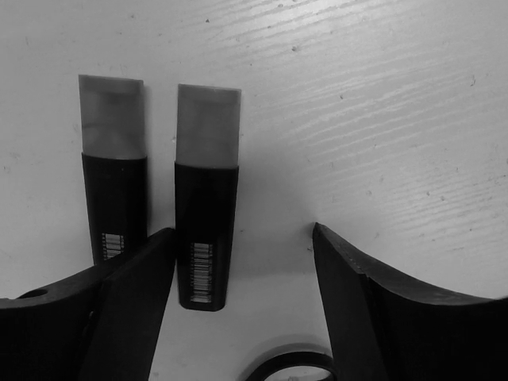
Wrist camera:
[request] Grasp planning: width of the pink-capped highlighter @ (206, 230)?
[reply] 25 mm
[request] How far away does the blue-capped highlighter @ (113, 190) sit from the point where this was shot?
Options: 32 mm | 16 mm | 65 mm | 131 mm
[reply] 131 mm
